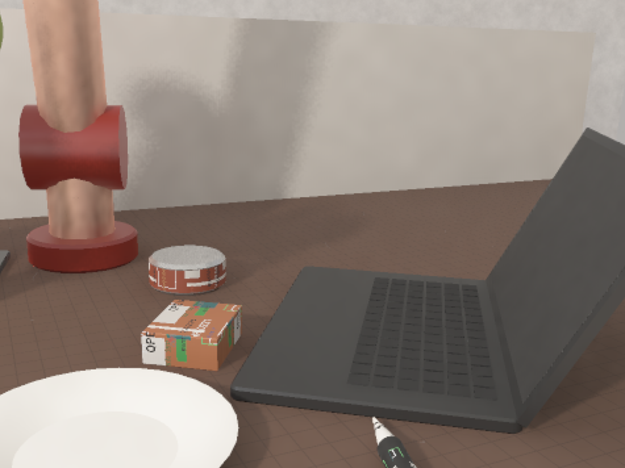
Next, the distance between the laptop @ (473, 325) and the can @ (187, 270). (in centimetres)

29.7

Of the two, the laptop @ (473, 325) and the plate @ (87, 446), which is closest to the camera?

plate

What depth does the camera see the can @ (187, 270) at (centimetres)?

72.1

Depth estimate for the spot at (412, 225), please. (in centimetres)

106.9

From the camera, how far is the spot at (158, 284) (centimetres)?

73.4

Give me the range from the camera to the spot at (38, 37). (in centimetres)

72.3

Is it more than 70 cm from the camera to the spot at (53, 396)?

no

